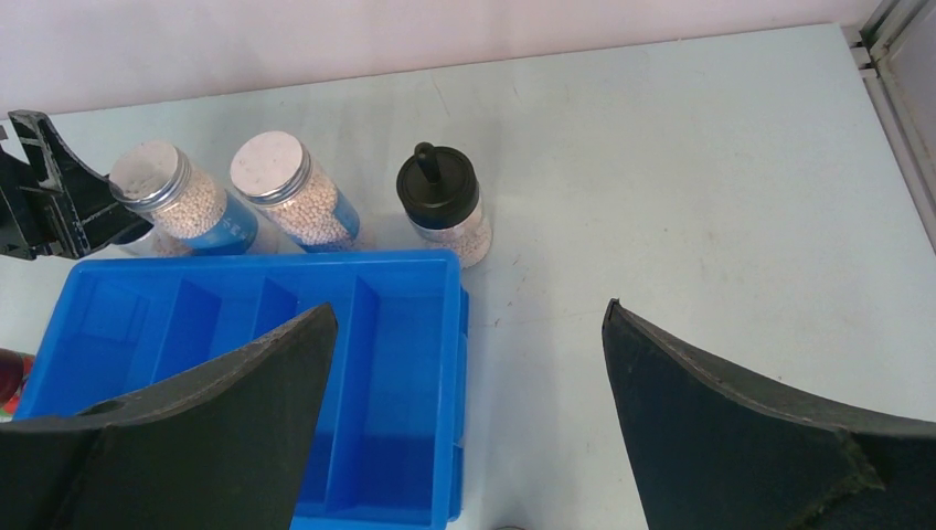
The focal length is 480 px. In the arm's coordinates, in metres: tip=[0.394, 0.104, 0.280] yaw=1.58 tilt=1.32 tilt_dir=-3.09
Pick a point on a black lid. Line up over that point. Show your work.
Black lid: at (437, 181)
Going straight down, the gripper lands at: (524, 418)
Error right in the picture: about -0.050 m
Error up in the picture: about 0.157 m
Picture right, in the arm's axes = (cos(yaw), sin(yaw)) = (cos(1.58), sin(1.58)) = (-0.009, 1.000)
Picture up, in the arm's axes = (-sin(yaw), cos(yaw)) = (-1.000, -0.009)
Move = error right * picture right + error up * picture up = -0.050 * (-0.009, 1.000) + 0.157 * (-1.000, -0.009) = (-0.157, -0.051) m
New position = tip + move = (0.394, 0.104) + (-0.157, -0.051) = (0.237, 0.053) m
Distance to move = sqrt((-0.157)^2 + (-0.051)^2) = 0.165 m
Lined up already (within 0.02 m)? 0.165 >= 0.02, so no
